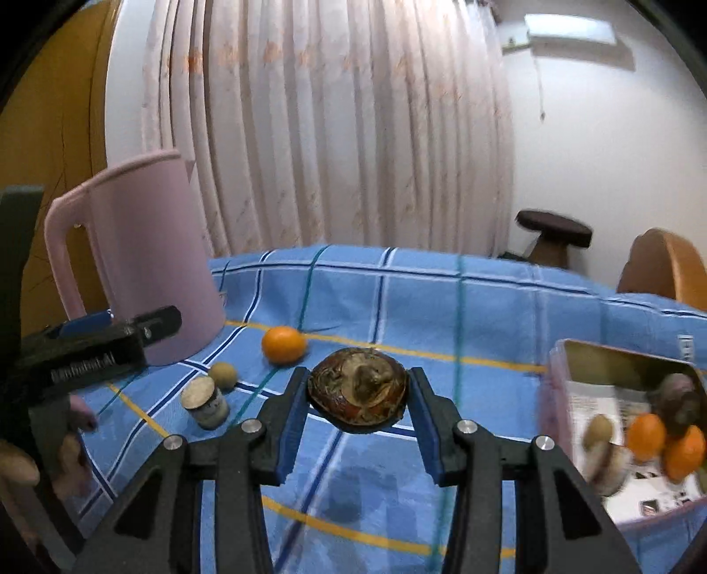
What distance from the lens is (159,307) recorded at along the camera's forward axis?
0.22 metres

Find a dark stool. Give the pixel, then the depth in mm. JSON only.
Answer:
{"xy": [553, 230], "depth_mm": 1378}

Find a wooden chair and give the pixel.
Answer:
(663, 265)

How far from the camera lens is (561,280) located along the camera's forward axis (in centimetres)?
21.4

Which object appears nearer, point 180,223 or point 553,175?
point 180,223

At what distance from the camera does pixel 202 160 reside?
0.64m

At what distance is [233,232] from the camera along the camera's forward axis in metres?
0.83

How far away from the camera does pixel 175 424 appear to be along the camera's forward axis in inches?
6.65

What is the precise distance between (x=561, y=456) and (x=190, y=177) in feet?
1.18

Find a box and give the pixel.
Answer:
[619,367]

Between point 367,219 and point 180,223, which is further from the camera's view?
point 367,219

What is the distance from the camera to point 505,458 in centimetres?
6.2

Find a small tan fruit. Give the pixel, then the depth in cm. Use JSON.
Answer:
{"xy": [226, 375], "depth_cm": 20.5}

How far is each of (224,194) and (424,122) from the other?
100.0 centimetres

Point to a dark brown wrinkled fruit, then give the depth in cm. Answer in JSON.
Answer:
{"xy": [357, 387], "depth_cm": 10.3}

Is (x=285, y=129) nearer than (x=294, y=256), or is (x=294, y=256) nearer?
(x=294, y=256)

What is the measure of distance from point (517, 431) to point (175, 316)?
0.24m

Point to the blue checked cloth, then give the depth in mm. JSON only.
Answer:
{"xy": [442, 309], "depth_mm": 240}

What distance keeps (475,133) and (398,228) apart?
102.5cm

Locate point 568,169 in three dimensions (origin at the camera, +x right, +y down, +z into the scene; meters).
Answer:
(1.727, -1.097, 1.493)

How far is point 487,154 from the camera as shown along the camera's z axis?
154.9cm

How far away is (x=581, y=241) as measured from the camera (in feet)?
4.29

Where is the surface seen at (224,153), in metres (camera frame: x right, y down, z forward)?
(-0.422, -0.481, 0.695)
